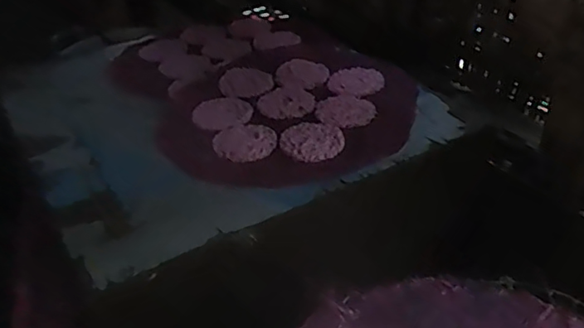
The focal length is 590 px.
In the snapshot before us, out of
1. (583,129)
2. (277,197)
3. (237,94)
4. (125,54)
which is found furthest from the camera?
(125,54)

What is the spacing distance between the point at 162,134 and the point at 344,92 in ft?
0.832

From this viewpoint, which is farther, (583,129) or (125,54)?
(125,54)

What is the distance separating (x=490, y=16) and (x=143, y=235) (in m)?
0.667

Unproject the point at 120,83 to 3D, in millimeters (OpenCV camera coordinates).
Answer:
(-259, -122, 889)

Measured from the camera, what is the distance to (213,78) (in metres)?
0.877

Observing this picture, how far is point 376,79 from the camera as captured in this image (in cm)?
84.3

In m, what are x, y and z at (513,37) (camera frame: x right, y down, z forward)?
(0.350, -0.200, 0.931)

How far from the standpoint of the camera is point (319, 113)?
78.1 centimetres

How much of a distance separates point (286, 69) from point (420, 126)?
0.776 ft

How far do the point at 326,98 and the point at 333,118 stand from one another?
2.26 inches

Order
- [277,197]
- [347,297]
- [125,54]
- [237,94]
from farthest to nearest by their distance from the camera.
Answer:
[125,54] → [237,94] → [277,197] → [347,297]

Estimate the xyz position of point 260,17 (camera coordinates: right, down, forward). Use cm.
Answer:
(-5.9, -27.0, 108.5)

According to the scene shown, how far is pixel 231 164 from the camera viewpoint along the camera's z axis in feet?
2.368

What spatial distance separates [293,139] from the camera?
722 millimetres

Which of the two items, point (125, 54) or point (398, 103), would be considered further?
point (125, 54)

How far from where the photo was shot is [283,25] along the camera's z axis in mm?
1091

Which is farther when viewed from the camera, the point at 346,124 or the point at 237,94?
the point at 237,94

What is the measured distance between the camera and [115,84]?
88.0cm

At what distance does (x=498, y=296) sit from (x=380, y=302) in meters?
0.110

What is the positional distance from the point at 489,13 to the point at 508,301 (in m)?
0.566

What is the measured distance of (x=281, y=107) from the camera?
80.4cm

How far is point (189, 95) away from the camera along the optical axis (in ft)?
2.779
